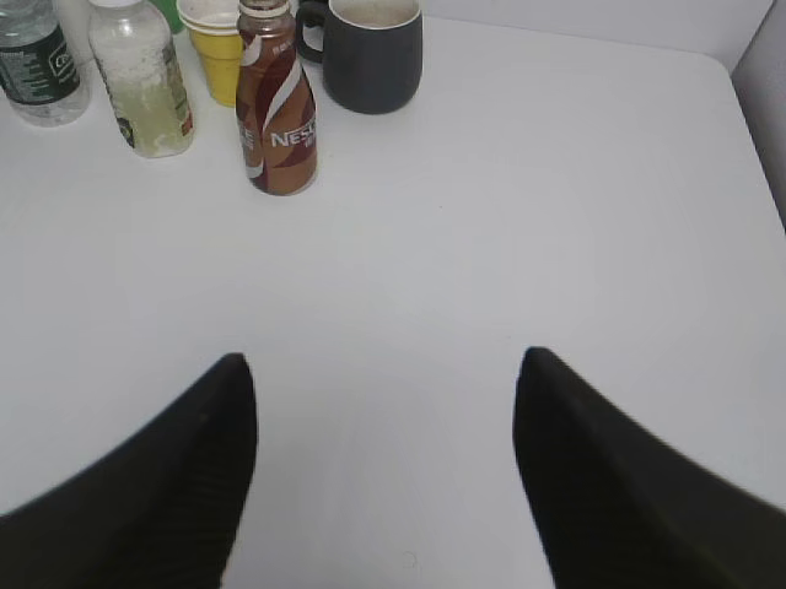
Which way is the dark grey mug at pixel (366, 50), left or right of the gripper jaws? Left, no doubt.
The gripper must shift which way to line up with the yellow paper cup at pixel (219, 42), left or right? My answer: left.
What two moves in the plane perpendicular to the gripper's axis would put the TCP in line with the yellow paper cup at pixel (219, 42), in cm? Move 12.7 cm left and 4.0 cm up.
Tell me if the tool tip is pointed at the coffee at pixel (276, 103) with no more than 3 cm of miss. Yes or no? No.
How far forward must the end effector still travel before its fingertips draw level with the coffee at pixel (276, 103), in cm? About 31.9 cm.
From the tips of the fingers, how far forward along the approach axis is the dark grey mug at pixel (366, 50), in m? The dark grey mug at pixel (366, 50): 0.420 m.
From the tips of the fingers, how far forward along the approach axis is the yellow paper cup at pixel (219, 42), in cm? That'd be 41.5 cm.
